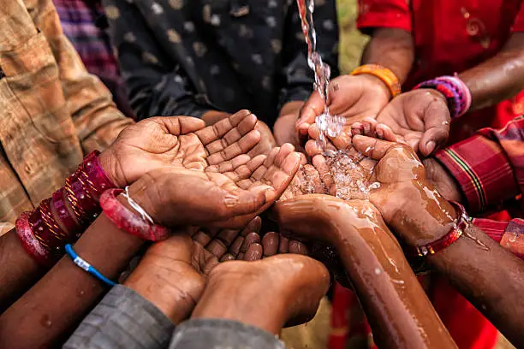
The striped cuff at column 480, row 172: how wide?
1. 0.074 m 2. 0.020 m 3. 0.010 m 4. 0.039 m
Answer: 1. 0.074 m
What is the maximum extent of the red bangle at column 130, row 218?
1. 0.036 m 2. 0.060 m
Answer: 2. 0.060 m
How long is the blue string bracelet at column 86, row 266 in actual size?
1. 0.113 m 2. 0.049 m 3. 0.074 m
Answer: 2. 0.049 m
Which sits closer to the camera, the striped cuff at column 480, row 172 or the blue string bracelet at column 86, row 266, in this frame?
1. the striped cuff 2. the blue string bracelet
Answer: 2. the blue string bracelet
